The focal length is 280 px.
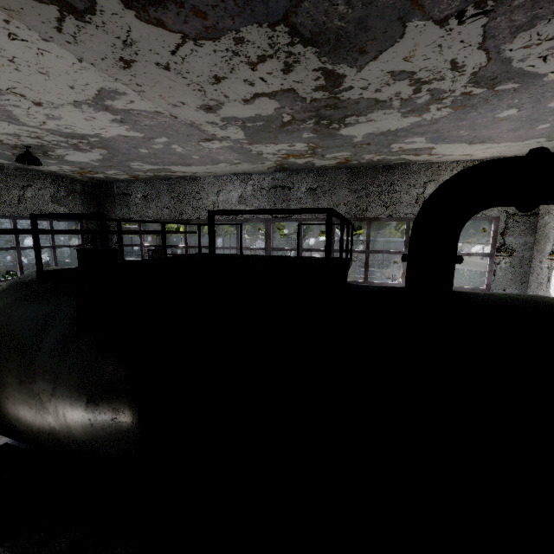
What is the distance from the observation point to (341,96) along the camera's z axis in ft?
16.1

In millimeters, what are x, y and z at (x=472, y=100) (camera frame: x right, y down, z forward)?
(3537, -3192, 5020)

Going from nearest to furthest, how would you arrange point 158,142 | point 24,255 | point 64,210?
point 158,142, point 64,210, point 24,255

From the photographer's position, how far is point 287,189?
10961 millimetres

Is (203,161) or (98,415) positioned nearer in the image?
(98,415)

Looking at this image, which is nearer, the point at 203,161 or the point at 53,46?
the point at 53,46

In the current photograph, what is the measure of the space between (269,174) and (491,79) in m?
7.77

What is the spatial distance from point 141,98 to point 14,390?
5.24 meters

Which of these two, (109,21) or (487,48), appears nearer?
(109,21)

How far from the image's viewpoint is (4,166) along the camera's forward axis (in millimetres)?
10297

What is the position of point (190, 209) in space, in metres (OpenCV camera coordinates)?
(-3.87, -3.01, 12.45)

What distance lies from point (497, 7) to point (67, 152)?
10.5 meters

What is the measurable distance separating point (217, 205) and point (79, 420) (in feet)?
31.7

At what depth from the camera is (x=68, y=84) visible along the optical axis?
4555 mm

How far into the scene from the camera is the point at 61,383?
3.88 m

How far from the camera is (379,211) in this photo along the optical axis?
33.0ft

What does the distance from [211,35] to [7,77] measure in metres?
3.58

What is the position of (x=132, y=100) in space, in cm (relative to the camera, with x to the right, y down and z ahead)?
(-266, -325, 511)

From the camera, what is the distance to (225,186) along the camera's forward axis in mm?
11766

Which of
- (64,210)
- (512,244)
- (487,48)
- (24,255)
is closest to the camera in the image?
(487,48)

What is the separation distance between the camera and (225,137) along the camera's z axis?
704 centimetres

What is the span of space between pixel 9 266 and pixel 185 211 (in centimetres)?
2557

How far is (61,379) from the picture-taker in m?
3.89
